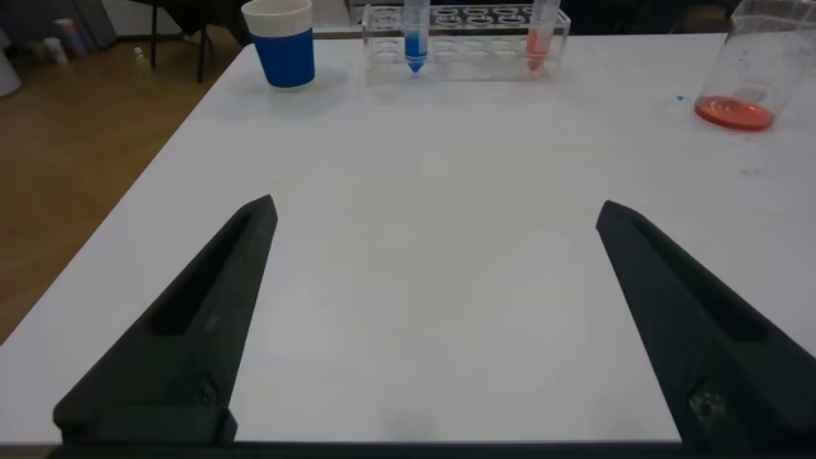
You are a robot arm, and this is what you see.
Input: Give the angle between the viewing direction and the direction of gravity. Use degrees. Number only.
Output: 46
